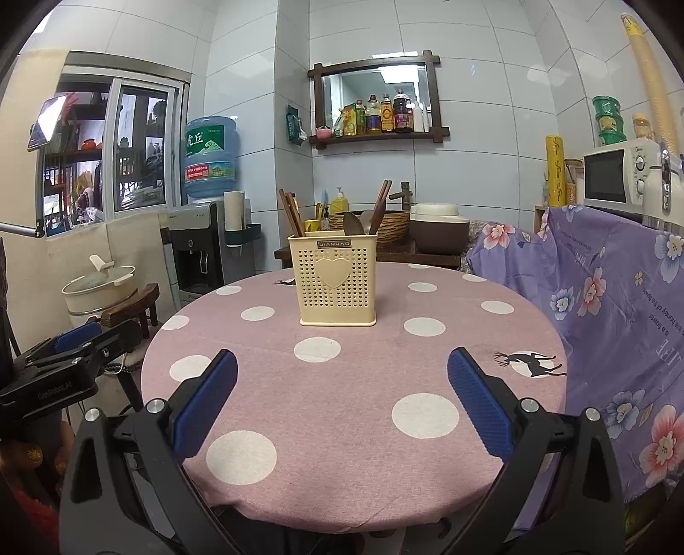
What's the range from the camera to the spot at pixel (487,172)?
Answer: About 1.164 m.
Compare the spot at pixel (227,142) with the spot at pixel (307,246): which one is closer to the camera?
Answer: The spot at pixel (307,246).
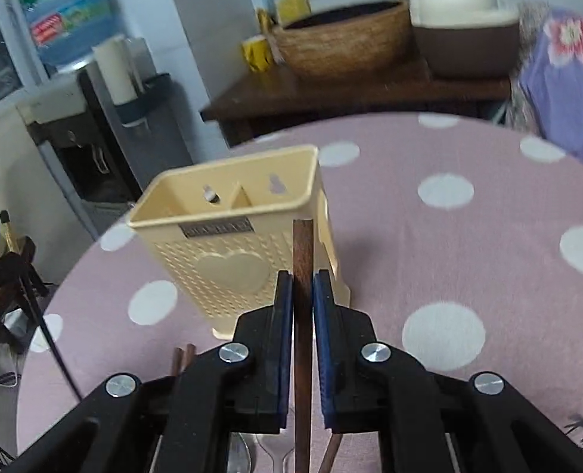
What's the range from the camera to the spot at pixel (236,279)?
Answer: About 0.276 m.
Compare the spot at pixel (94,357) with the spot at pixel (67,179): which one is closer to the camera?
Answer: The spot at pixel (94,357).
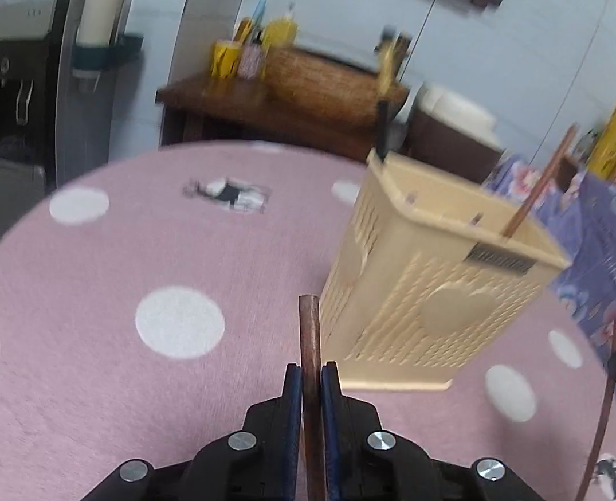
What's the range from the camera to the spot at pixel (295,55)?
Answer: About 0.710 m.
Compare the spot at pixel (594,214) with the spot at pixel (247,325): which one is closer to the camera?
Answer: The spot at pixel (247,325).
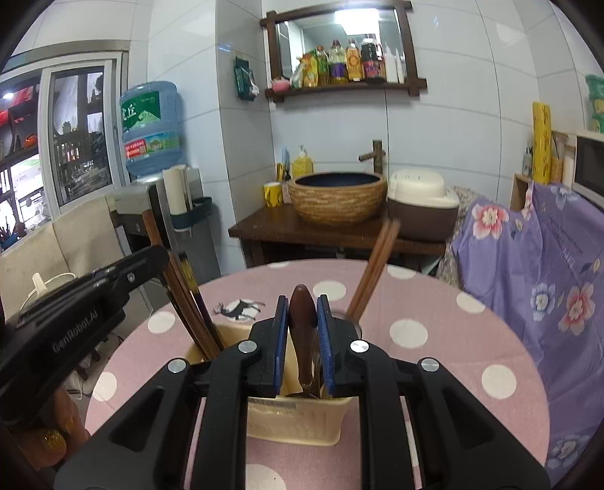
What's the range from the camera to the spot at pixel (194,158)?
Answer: About 0.877 m.
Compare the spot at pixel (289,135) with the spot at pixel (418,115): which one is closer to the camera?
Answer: The spot at pixel (418,115).
